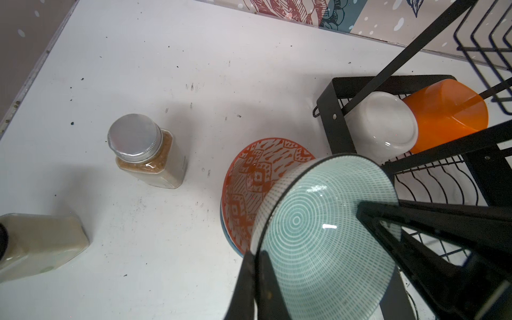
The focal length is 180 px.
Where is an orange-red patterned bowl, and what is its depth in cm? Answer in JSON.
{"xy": [271, 156], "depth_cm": 20.9}
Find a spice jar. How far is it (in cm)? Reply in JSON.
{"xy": [143, 144], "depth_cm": 16.3}
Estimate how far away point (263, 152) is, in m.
0.199
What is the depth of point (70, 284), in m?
0.211
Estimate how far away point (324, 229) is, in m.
0.154
